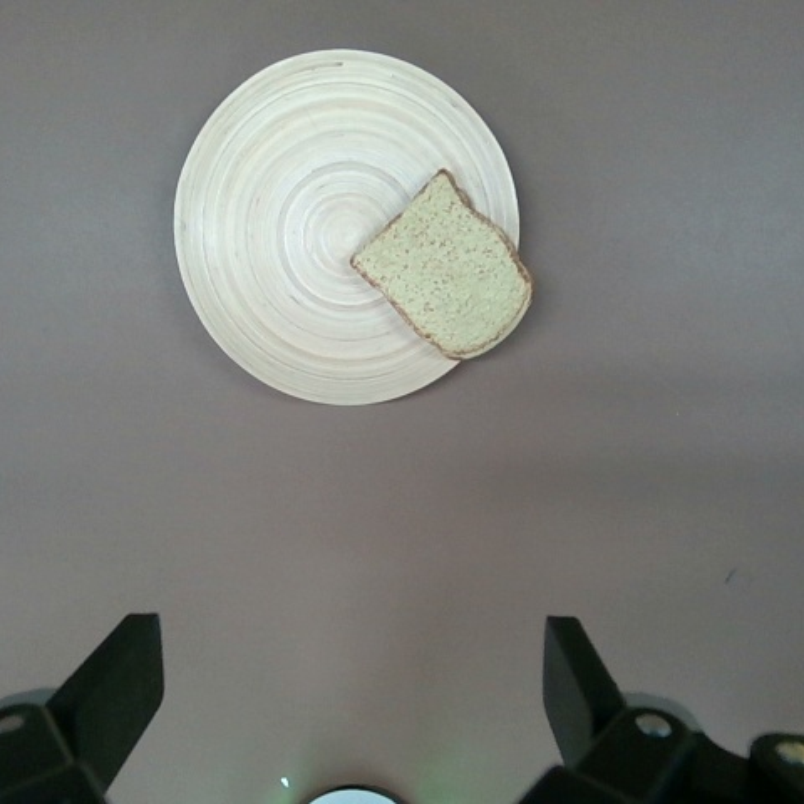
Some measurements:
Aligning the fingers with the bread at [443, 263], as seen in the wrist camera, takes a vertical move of 152mm up.
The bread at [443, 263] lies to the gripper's right.
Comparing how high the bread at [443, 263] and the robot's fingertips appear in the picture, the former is higher.
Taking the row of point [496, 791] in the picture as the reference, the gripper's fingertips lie above it.
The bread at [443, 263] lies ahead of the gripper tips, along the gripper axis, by 413mm.
